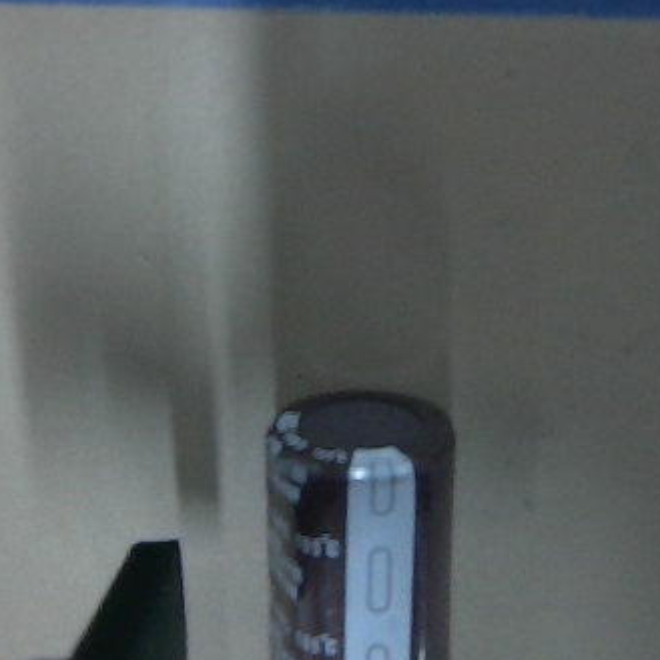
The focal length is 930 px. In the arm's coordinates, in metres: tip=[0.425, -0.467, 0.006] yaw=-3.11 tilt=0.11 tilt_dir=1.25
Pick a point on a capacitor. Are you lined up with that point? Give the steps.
Capacitor: at (362, 460)
Spot straight below the gripper: (458, 557)
Error right in the image ~ -0.015 m
Error up in the image ~ 0.026 m
Image right, in the arm's axes = (cos(yaw), sin(yaw)) = (cos(-3.11), sin(-3.11)) = (-1.000, -0.032)
Image up, in the arm's axes = (-sin(yaw), cos(yaw)) = (0.032, -1.000)
Move = error right * image right + error up * image up = -0.015 * (-1.000, -0.032) + 0.026 * (0.032, -1.000) = (0.016, -0.026) m
Target = tip + move = (0.425, -0.467) + (0.016, -0.026) = (0.441, -0.493) m
Distance to move = sqrt(0.016**2 + (-0.026)**2) = 0.031 m
Lined up (within 0.02 m)? 0.031 >= 0.02, so no
